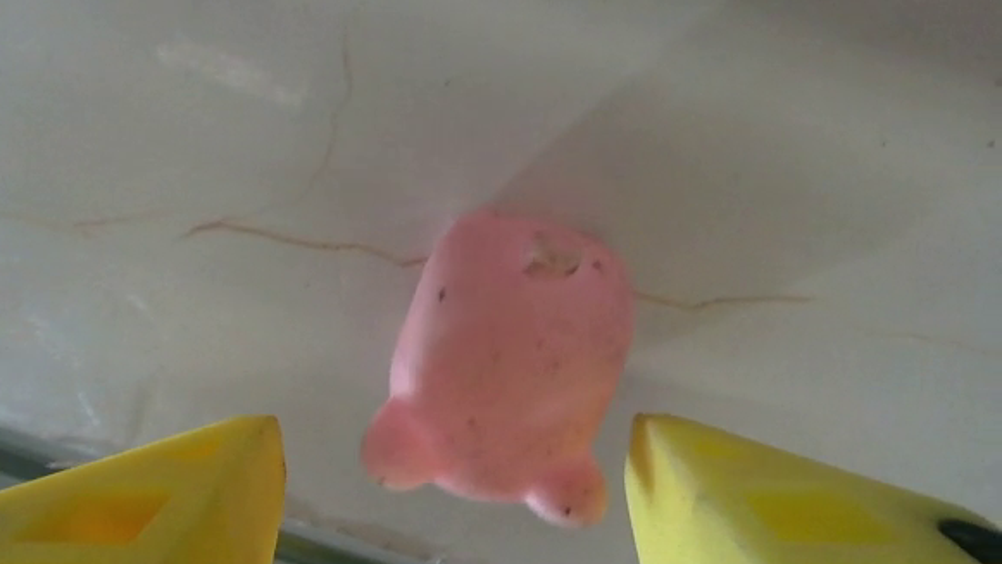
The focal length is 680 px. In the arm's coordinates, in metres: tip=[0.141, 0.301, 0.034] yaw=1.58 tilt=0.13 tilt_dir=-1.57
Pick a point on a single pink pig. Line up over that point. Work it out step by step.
Single pink pig: pixel (502, 380)
Going straight down, the gripper lands at: (456, 449)
Offset right in the picture ≈ 0.006 m
Offset up in the picture ≈ 0.013 m
Picture right, in the arm's axes = (cos(yaw), sin(yaw)) = (cos(1.58), sin(1.58)) = (-0.009, 1.000)
Picture up, in the arm's axes = (-sin(yaw), cos(yaw)) = (-1.000, -0.009)
Move = offset right × picture right + offset up × picture up = 0.006 × (-0.009, 1.000) + 0.013 × (-1.000, -0.009) = (-0.013, 0.006) m
Goal = tip + move = (0.141, 0.301) + (-0.013, 0.006) = (0.128, 0.307) m
Length of the move = √((-0.013)² + 0.006²) = 0.014 m
Already lined up (within 0.02 m)? 0.014 < 0.02, so yes
